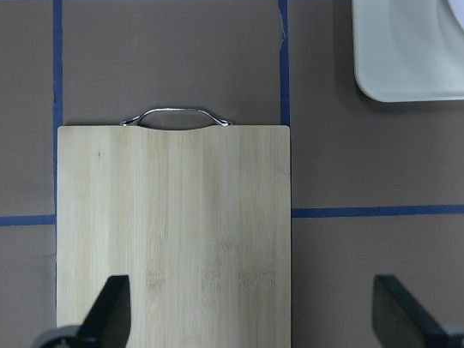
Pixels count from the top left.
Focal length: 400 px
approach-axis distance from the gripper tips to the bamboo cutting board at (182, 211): 25 centimetres
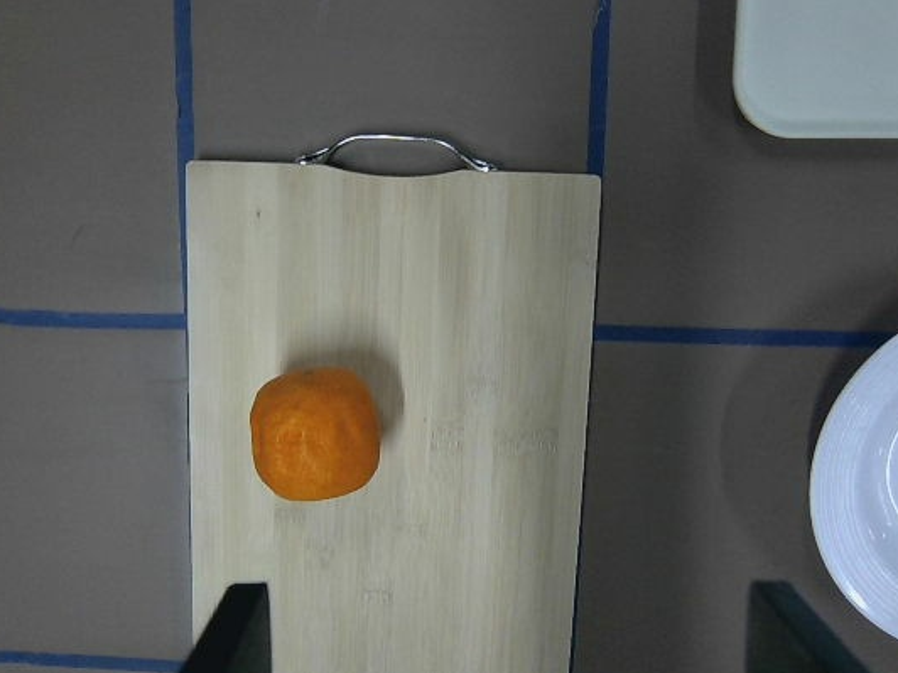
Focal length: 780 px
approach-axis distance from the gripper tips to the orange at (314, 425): 25 centimetres
